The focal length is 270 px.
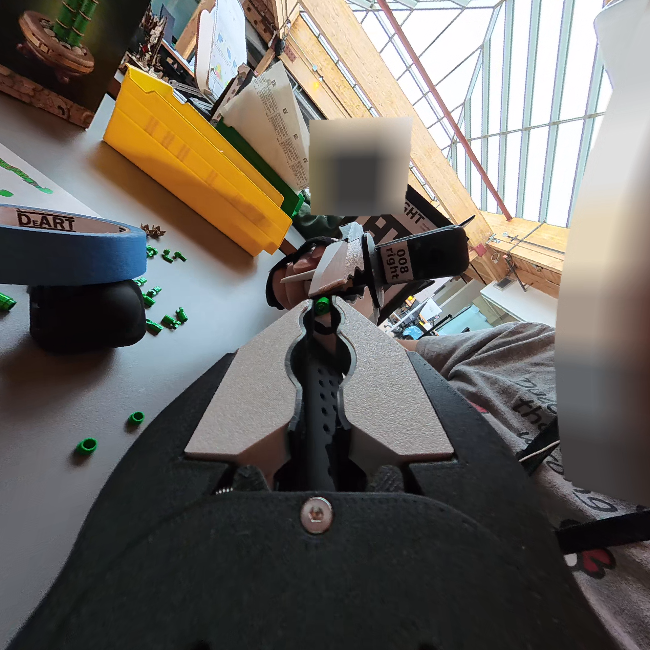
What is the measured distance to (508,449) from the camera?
65 mm

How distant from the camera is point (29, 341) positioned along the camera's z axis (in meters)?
0.150

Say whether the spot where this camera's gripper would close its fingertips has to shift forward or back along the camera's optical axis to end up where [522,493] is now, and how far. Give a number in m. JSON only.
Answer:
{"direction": "back", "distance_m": 0.096}

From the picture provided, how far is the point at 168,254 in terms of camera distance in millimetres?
302

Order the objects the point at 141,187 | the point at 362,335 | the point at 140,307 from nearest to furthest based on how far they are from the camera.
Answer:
the point at 362,335 < the point at 140,307 < the point at 141,187

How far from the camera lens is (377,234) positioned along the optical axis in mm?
651

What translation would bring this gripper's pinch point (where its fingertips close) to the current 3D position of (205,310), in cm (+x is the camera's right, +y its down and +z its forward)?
(-12.7, -0.1, 13.9)

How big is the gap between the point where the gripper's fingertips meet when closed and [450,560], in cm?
12.2

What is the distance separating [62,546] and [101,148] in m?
0.457

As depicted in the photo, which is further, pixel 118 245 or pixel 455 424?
pixel 118 245

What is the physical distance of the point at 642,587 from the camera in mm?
180

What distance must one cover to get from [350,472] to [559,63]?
6.613 meters

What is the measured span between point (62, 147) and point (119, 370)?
0.301 metres

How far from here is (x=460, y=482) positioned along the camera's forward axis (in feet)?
0.192

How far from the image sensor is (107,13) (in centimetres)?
30.0

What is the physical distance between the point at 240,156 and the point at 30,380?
58.9 centimetres

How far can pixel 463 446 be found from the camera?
66 millimetres

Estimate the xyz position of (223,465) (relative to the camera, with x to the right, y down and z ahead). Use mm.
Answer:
(-23, 32, 63)

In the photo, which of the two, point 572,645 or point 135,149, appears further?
point 135,149

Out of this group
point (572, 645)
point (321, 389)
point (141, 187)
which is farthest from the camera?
point (141, 187)

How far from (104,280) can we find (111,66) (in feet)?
1.248

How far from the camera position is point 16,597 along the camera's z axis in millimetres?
94

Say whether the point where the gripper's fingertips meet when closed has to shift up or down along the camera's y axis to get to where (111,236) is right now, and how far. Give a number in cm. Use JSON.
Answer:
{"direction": "up", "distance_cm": 3.3}

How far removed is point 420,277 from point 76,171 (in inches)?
14.78

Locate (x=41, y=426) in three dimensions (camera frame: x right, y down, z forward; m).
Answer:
(-0.135, 0.048, 0.130)

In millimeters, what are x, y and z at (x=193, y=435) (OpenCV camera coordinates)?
(-33, 28, 69)

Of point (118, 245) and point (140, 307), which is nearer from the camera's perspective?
point (118, 245)
